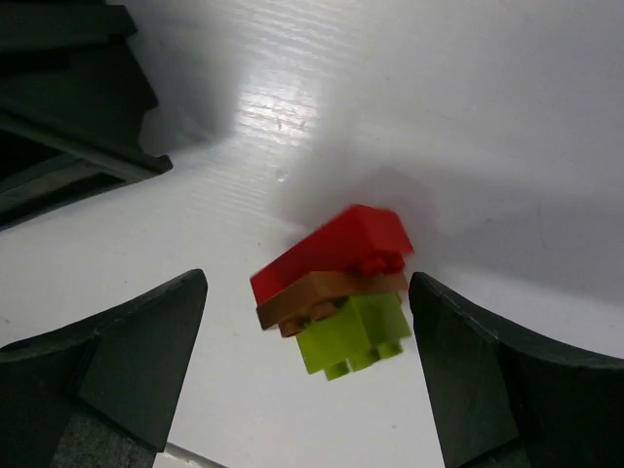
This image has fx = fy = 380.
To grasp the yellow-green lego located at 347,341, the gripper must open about 1 inch.
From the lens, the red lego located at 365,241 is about 5 inches away.
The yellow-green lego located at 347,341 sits 5 inches from the camera.
